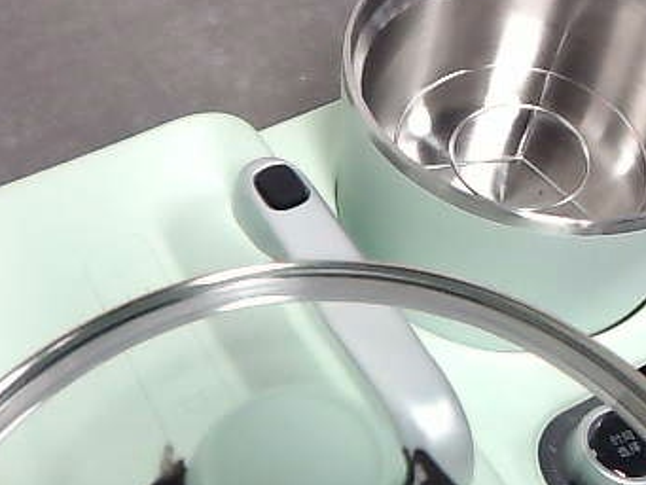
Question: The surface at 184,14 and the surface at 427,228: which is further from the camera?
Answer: It's the surface at 184,14.

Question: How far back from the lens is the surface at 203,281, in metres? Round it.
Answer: It's 0.18 meters away.

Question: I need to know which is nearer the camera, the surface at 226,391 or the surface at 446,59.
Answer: It's the surface at 226,391.

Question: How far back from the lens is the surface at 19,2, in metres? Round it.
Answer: About 0.56 meters.

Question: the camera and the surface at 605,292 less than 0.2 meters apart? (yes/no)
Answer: no

